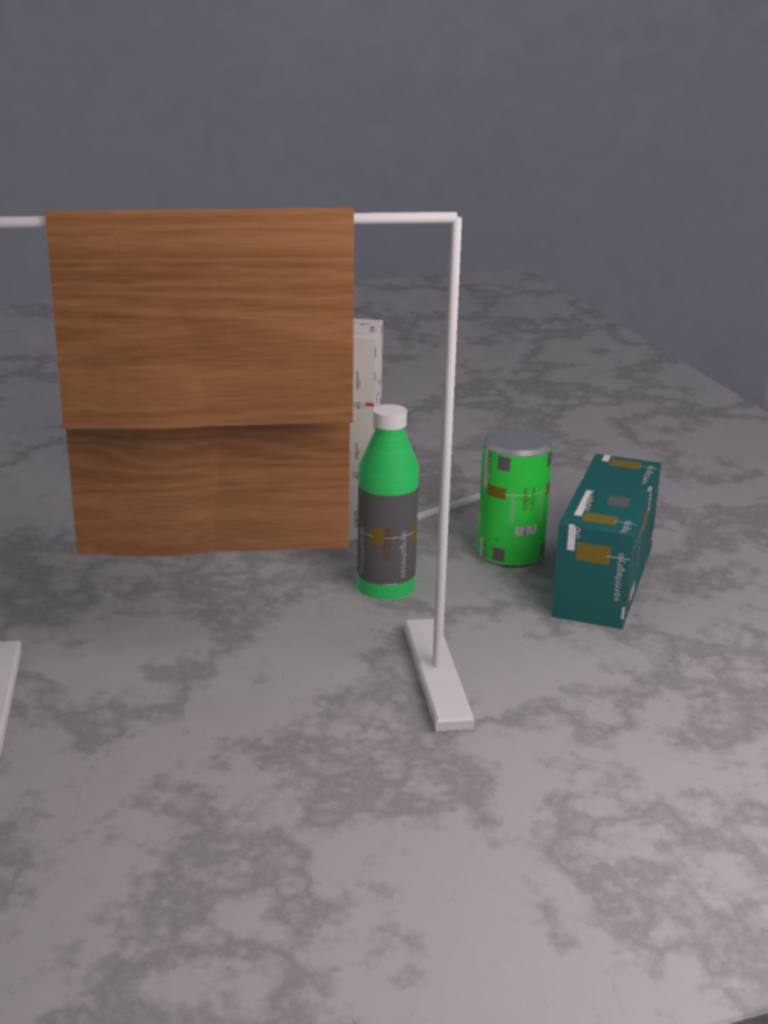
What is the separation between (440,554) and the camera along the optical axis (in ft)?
3.465

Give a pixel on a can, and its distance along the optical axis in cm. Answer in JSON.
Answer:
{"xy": [514, 497], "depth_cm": 125.8}

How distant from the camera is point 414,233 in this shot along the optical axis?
3.672 m

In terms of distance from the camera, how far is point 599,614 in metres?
1.189

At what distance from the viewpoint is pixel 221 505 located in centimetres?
102.8

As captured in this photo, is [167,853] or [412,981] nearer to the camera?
[412,981]

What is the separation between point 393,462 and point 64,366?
1.099 feet

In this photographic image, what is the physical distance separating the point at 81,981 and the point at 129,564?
1.792ft

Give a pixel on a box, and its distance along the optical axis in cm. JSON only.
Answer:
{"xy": [605, 541], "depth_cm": 115.9}

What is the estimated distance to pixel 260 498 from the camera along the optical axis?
102.9cm

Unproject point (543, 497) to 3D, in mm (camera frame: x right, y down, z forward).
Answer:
(151, -14, 1271)

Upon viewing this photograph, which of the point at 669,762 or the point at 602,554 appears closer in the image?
the point at 669,762

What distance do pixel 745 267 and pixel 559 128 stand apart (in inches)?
26.93

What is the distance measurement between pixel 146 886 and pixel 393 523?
1.428 ft

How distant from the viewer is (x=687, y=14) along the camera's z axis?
3.502 meters

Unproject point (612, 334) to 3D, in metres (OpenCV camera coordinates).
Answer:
(0.341, -0.265, 2.001)

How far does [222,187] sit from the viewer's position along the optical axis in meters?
3.568

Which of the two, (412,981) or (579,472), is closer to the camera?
(412,981)

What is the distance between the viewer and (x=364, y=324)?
1288mm
